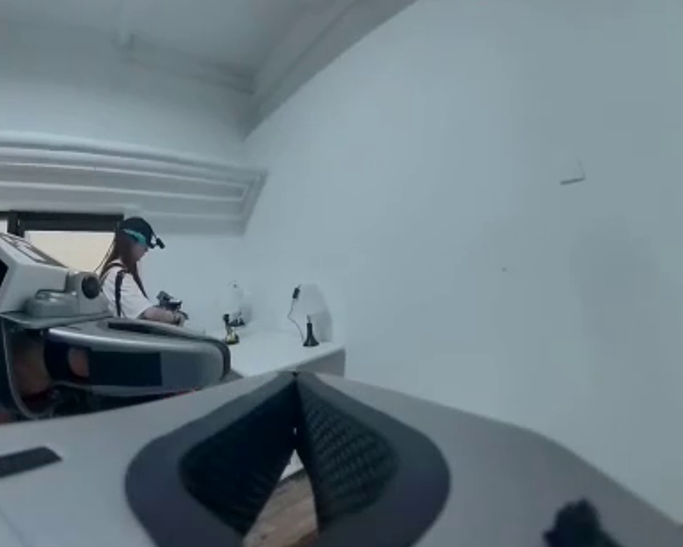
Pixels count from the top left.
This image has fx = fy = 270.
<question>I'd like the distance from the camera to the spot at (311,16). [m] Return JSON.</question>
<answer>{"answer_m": 1.71}</answer>
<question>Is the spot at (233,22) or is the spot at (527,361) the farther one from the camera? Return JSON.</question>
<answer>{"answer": "spot at (233,22)"}</answer>
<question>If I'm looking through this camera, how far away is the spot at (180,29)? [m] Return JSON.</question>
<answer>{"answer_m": 1.53}</answer>
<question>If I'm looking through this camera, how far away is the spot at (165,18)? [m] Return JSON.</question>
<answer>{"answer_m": 1.37}</answer>
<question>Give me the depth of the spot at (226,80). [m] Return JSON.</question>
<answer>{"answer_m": 2.19}</answer>
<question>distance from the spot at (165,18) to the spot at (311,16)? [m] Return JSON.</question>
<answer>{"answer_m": 1.30}</answer>
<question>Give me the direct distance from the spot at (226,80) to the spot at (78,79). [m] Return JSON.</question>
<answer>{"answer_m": 1.45}</answer>
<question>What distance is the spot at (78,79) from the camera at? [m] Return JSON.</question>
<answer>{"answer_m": 1.21}</answer>
